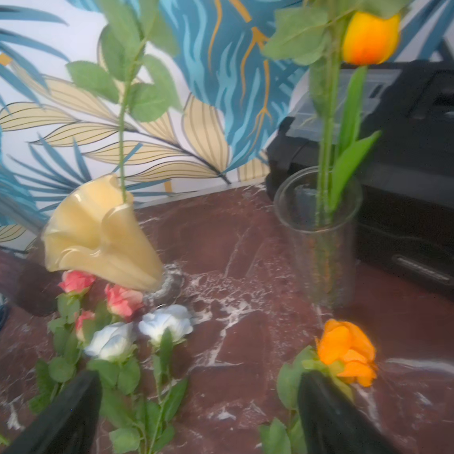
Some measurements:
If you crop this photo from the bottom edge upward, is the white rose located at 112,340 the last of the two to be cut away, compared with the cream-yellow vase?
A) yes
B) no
B
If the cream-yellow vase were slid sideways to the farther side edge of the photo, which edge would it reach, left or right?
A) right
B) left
A
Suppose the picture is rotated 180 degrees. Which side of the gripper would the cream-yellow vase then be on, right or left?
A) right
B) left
A
